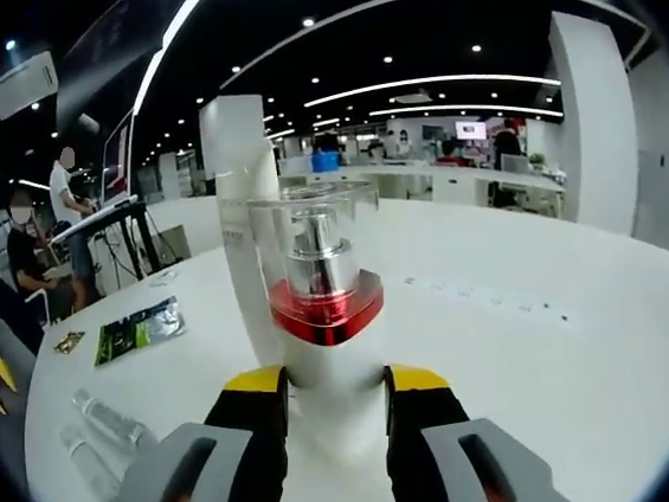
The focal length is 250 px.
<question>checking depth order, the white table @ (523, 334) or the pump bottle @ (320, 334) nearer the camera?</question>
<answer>pump bottle</answer>
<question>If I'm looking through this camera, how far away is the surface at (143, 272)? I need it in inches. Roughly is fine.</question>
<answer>54</answer>
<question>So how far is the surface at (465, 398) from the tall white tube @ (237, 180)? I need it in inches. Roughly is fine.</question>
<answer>9</answer>
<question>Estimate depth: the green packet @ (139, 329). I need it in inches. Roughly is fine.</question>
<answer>11</answer>
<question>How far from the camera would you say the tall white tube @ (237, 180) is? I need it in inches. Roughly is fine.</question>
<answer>4</answer>
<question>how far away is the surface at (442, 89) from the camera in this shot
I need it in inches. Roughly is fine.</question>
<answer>174</answer>
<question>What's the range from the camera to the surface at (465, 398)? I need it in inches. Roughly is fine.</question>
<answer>6</answer>
